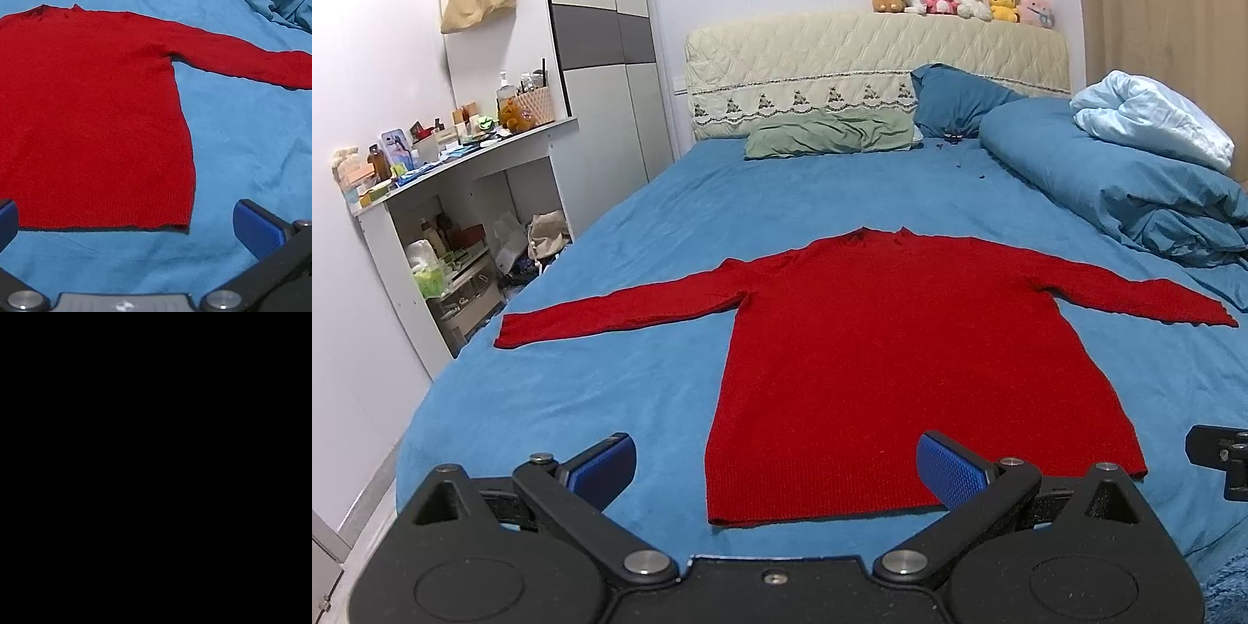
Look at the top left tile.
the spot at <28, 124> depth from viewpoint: 0.438 m
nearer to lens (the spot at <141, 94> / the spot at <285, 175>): the spot at <285, 175>
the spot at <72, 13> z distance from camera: 0.707 m
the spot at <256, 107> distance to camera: 0.515 m
